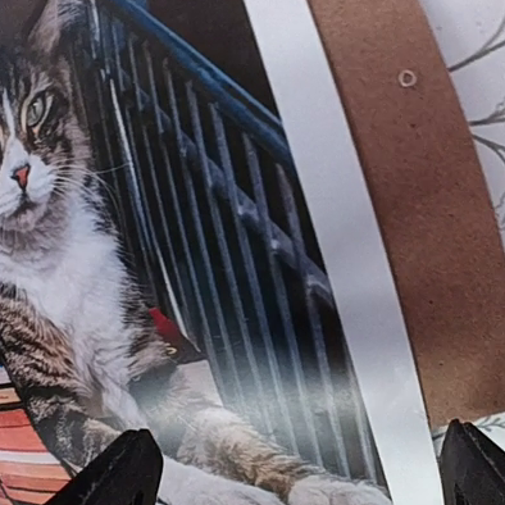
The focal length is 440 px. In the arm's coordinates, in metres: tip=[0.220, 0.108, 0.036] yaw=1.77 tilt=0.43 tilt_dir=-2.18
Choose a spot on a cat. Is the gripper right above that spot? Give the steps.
Cat: pixel (91, 369)
Where the gripper would land: (323, 403)
Gap right in the image: about -0.086 m
Gap up in the image: about -0.004 m
Image right, in the arm's axes = (cos(yaw), sin(yaw)) = (cos(1.77), sin(1.77)) = (-0.198, 0.980)
Image up, in the arm's axes = (-sin(yaw), cos(yaw)) = (-0.980, -0.198)
Move = gap right * image right + gap up * image up = -0.086 * (-0.198, 0.980) + (-0.004) * (-0.980, -0.198) = (0.021, -0.083) m
New position = tip + move = (0.220, 0.108) + (0.021, -0.083) = (0.241, 0.025) m
Distance to move = sqrt(0.021^2 + (-0.083)^2) = 0.086 m
Lined up (within 0.02 m)? 0.086 >= 0.02, so no
